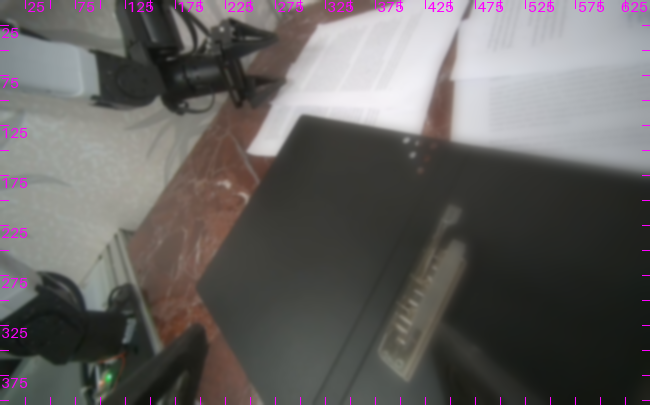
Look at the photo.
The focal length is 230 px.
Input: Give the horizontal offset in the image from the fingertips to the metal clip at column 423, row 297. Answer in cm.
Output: Approximately 8.1 centimetres to the right.
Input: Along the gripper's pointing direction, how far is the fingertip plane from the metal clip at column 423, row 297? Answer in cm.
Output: Looks like 5.9 centimetres.
